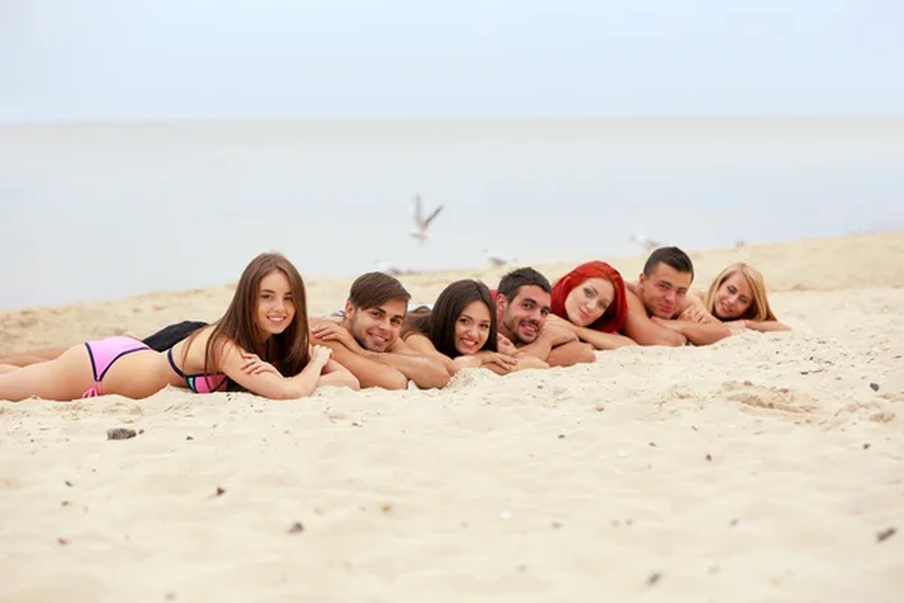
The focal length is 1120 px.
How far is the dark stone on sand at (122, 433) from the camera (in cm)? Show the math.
Endpoints: (106, 433), (137, 433)
Actual span ≈ 12.7 cm
Span in the image = 137 - 106 = 31 px
Distance from the camera = focal length * actual span / span in the image = 1120 * 12.7 / 31 = 458.8 cm
